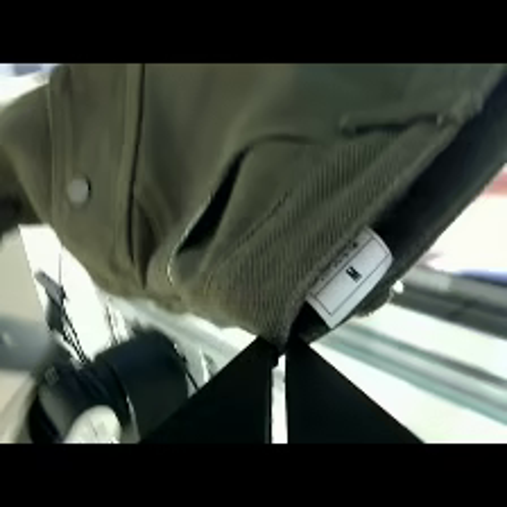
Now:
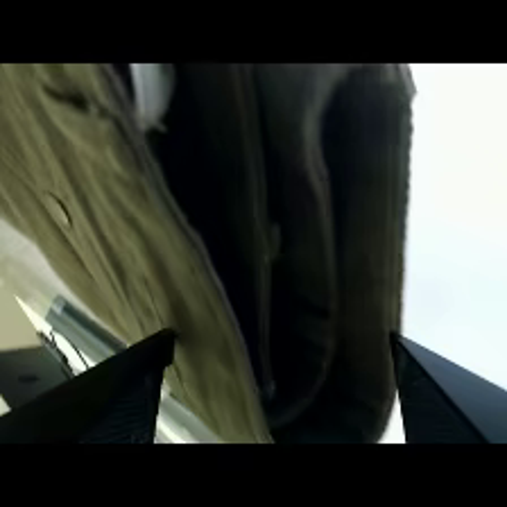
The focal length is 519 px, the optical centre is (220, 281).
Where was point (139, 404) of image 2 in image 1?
on the gripper
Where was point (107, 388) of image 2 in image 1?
on the gripper
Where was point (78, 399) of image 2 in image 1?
on the gripper
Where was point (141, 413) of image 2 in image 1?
on the gripper
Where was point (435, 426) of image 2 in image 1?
on the gripper
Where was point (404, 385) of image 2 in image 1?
on the gripper
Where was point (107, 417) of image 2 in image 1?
on the gripper
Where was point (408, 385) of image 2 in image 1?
on the gripper
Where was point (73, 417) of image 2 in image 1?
on the gripper
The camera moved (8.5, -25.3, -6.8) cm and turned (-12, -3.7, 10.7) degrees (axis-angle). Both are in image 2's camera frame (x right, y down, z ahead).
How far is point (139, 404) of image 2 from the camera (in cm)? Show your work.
In image 1: it moves with the camera, so can't triangulate
Depth ≈ 14.0 cm
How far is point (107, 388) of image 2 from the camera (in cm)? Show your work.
In image 1: it moves with the camera, so can't triangulate
Depth ≈ 12.4 cm
